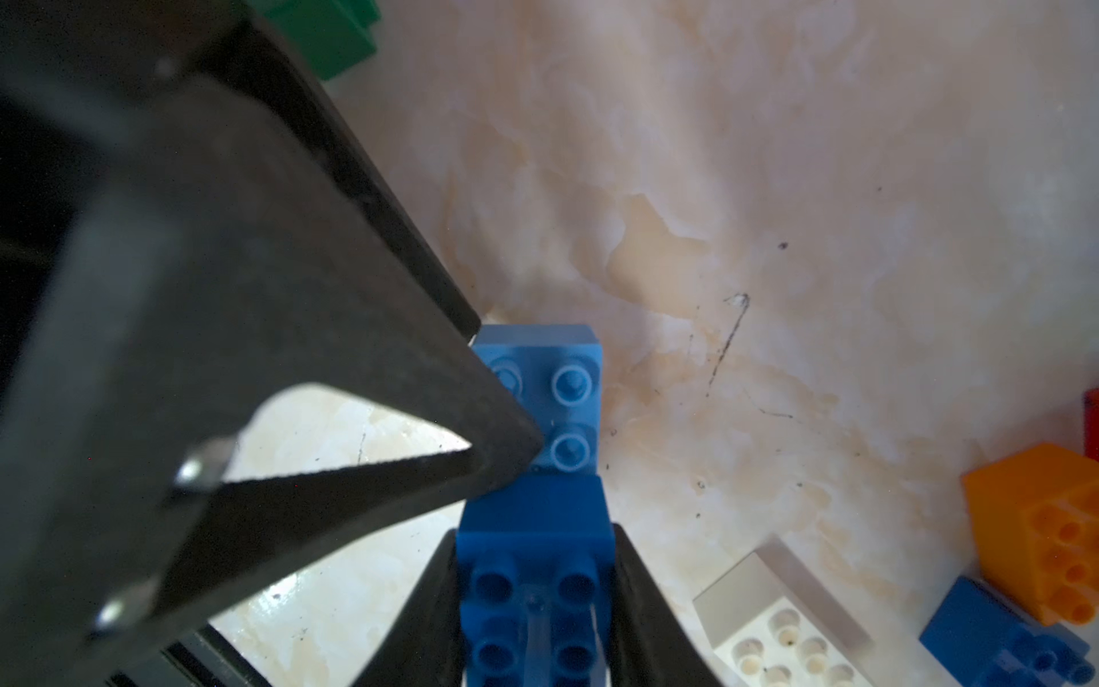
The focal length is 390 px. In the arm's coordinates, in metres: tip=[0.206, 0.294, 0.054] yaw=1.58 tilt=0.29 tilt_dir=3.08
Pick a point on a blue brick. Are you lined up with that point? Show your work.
Blue brick: at (544, 361)
Where the gripper would land: (540, 553)
Error right in the image ≈ 0.000 m
Error up in the image ≈ 0.045 m
Image right, in the arm's axes = (cos(yaw), sin(yaw)) = (cos(1.58), sin(1.58)) = (-0.009, 1.000)
Image up, in the arm's axes = (-sin(yaw), cos(yaw)) = (-1.000, -0.009)
Move = error right × image right + error up × image up = 0.000 × (-0.009, 1.000) + 0.045 × (-1.000, -0.009) = (-0.045, 0.000) m
Target = tip + move = (0.206, 0.294) + (-0.045, 0.000) = (0.161, 0.294) m
Distance to move = √((-0.045)² + 0.000²) = 0.045 m
Lined up (within 0.02 m)? 0.045 ≥ 0.02, so no
